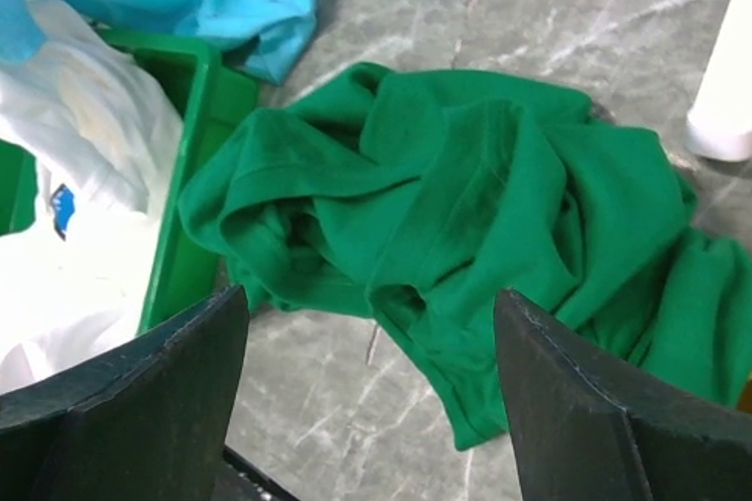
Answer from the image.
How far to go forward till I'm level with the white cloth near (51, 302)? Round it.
approximately 16 cm
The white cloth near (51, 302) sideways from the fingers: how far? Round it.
25 cm left
